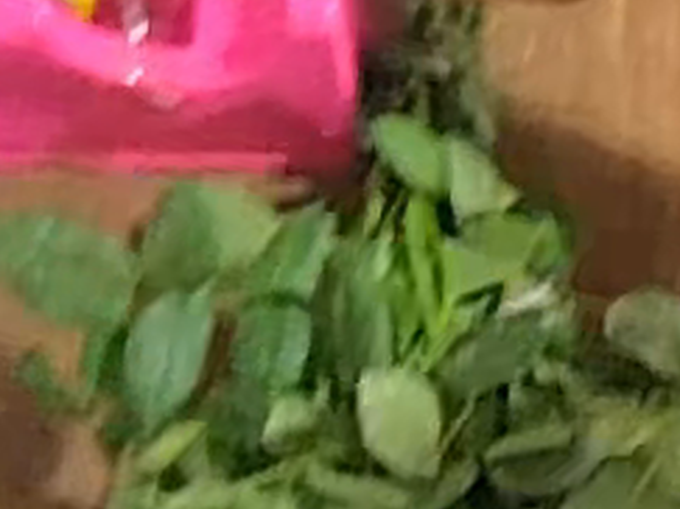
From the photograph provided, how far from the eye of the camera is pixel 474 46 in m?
0.615

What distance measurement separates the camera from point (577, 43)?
625 mm

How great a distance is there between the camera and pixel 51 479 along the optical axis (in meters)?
0.572

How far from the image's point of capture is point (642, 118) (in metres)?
0.615

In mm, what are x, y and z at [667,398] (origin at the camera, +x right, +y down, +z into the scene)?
(105, 47, 510)

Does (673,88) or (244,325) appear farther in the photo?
(673,88)

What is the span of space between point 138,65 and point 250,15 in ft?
0.144

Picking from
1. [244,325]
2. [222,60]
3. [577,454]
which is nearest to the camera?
[577,454]

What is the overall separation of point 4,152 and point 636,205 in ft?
0.786

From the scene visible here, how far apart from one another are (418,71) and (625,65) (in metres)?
0.089

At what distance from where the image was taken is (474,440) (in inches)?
19.28

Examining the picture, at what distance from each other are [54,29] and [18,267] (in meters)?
0.112

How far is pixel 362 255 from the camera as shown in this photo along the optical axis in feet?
1.811

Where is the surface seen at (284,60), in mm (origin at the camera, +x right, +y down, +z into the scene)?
(-20, -69, 575)

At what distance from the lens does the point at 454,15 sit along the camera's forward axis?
617 mm

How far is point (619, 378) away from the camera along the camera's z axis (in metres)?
0.513

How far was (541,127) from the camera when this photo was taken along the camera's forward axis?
0.608 m

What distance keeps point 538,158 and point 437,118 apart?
0.045 meters

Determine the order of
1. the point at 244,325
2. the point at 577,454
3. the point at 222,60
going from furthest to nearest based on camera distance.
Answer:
the point at 222,60 > the point at 244,325 > the point at 577,454

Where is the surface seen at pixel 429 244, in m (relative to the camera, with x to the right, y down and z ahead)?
(0.031, -0.003, 0.550)

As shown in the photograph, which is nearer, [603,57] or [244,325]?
[244,325]
